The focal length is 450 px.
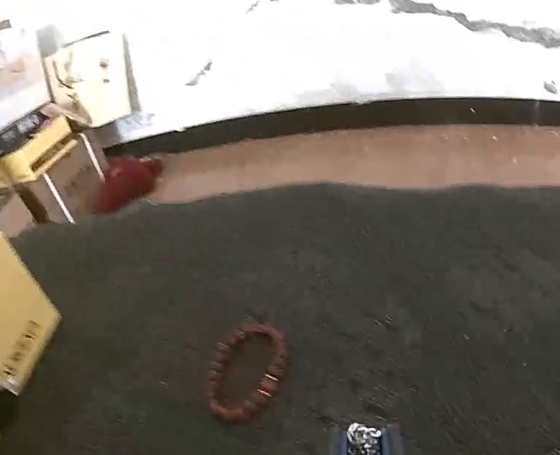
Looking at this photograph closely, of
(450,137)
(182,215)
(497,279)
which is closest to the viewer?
(497,279)

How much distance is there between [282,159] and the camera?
1.512 metres

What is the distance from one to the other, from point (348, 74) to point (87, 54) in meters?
0.919

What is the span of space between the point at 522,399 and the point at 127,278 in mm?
350

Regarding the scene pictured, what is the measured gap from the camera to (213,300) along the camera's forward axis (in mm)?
356

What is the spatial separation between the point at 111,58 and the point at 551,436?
5.565ft

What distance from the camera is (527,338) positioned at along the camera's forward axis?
25.2 cm

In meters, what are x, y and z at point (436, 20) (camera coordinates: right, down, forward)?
(0.452, -0.682, 1.277)

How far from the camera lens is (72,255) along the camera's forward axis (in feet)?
1.607

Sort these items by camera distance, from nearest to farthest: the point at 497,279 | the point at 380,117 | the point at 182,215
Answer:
the point at 497,279 < the point at 182,215 < the point at 380,117

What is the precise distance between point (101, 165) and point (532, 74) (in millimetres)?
1535

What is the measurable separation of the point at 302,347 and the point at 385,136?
1.293 m

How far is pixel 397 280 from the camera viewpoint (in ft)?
1.056

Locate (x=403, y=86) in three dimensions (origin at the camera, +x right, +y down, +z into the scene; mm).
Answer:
(390, -489, 1438)

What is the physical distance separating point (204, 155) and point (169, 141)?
0.187 m

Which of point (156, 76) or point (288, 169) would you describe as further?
point (156, 76)

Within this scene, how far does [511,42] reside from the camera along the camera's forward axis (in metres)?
1.238

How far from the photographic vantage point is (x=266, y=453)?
237mm

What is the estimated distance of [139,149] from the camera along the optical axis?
1823 millimetres

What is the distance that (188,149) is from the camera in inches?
69.85

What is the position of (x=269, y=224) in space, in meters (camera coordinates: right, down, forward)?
(-0.010, -0.003, 0.420)

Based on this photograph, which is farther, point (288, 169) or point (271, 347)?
point (288, 169)

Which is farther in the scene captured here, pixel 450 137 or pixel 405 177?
pixel 450 137
